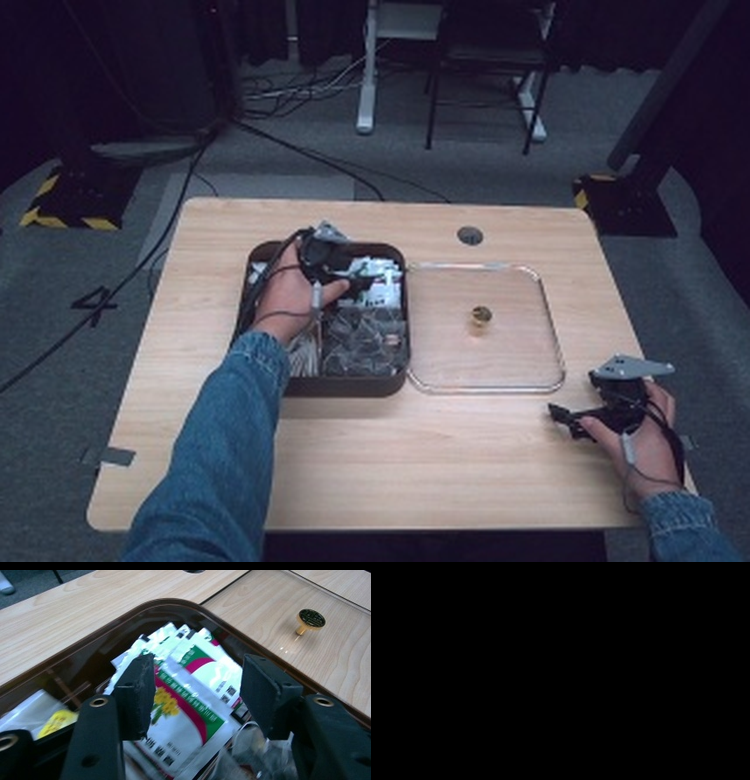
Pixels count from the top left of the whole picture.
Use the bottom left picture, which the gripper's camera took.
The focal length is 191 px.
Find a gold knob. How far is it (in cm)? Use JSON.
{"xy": [311, 619], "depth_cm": 23.0}
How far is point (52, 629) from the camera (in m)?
0.223
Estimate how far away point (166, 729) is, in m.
0.137
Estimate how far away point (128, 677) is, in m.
0.084
